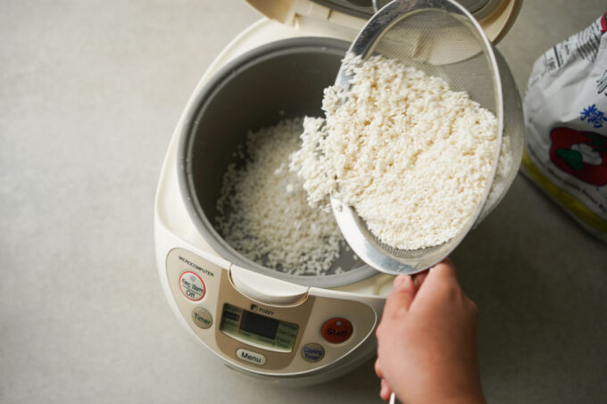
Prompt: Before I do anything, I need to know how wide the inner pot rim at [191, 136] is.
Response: 200 mm

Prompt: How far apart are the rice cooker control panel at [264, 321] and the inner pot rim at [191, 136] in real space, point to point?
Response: 180 mm

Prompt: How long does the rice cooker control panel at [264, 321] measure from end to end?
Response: 171 mm

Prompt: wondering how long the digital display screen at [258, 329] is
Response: 69 mm

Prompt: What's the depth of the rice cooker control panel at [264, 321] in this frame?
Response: 554 mm

